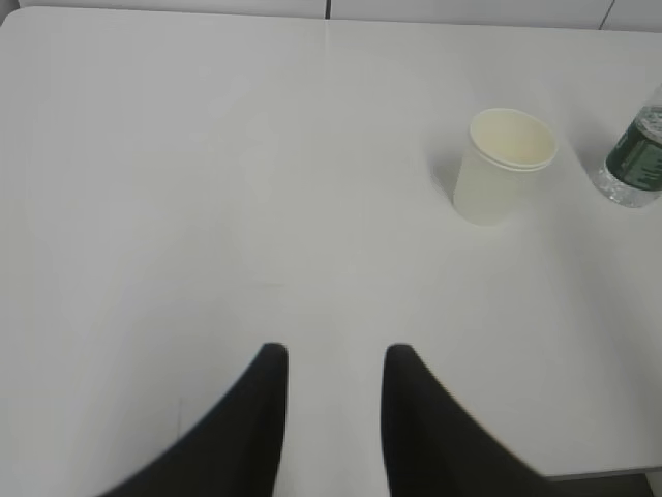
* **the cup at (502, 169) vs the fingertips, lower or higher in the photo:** higher
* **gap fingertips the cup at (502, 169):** 33.8 centimeters
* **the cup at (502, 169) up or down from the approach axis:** down
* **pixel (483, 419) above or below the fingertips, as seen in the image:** below
